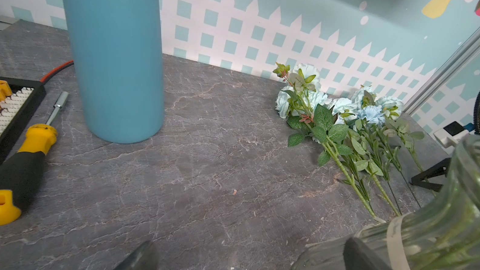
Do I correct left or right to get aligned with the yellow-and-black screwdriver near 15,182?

left

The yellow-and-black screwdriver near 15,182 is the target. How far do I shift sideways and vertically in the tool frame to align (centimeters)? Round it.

left 22 centimetres and down 3 centimetres

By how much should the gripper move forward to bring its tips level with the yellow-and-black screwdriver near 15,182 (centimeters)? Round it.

9 centimetres

